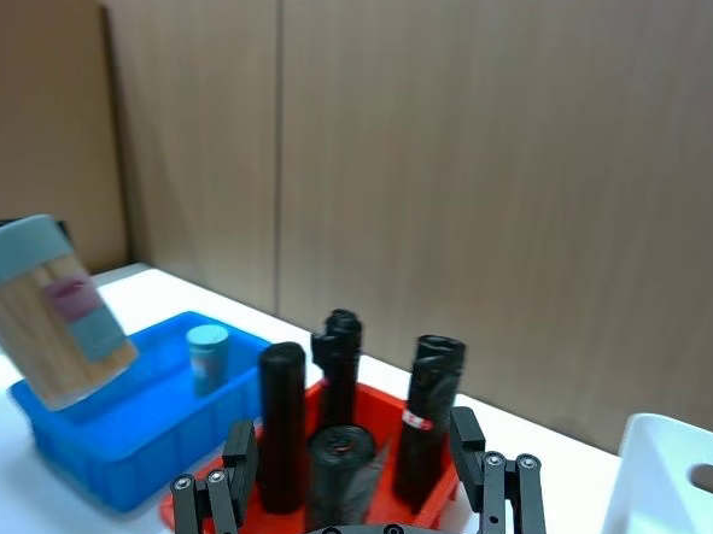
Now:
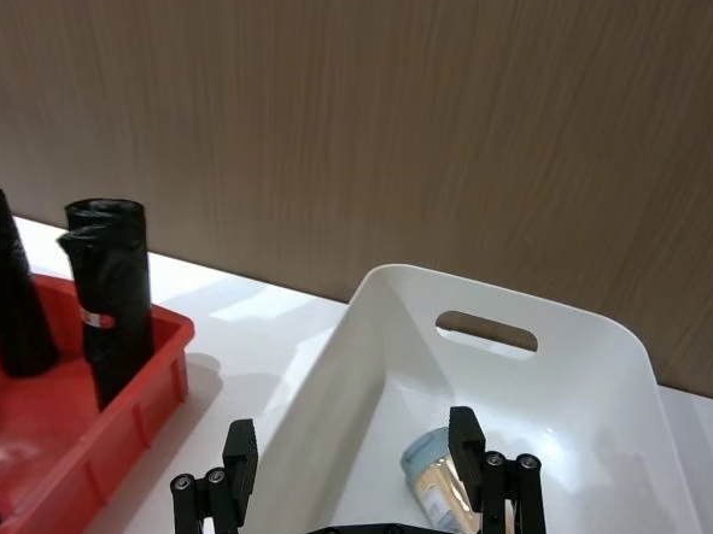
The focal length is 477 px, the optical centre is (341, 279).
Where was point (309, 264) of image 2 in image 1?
[542, 399]
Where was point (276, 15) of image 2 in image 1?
[553, 210]
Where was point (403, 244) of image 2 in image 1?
[641, 395]
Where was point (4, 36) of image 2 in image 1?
[331, 207]
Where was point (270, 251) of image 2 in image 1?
[507, 383]
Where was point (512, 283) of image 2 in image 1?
out of view
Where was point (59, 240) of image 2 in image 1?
[413, 363]
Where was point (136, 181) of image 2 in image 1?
[401, 313]
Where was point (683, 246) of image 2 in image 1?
out of view
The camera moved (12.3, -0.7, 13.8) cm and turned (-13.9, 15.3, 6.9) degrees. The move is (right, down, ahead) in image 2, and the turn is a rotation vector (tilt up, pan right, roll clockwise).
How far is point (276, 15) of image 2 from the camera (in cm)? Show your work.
Match in image 1: (553, 210)
Lens distortion: small
Corrected for the turn = (553, 210) rotated by (13.9, -15.3, -6.9) degrees = (406, 77)
Shift in x = 406 − 276 = 130 px
Pixels from centre = 406 − 341 = 65 px
Depth = (focal length × move right − pixels from centre × move ahead) ÷ shift = (477 × 12.3 − 65 × 13.8) ÷ 130 = (5867.1 − 897) ÷ 130 = 4970.1 ÷ 130 = 38.2 cm
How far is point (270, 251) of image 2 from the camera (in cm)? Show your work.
Match in image 1: (507, 383)
Lens distortion: small
Corrected for the turn = (507, 383) rotated by (13.9, -15.3, -6.9) degrees = (375, 251)
Shift in x = 375 − 270 = 105 px
Pixels from centre = 375 − 341 = 34 px
Depth = (focal length × move right − pixels from centre × move ahead) ÷ shift = (477 × 12.3 − 34 × 13.8) ÷ 105 = (5867.1 − 469.2) ÷ 105 = 5397.9 ÷ 105 = 51.4 cm
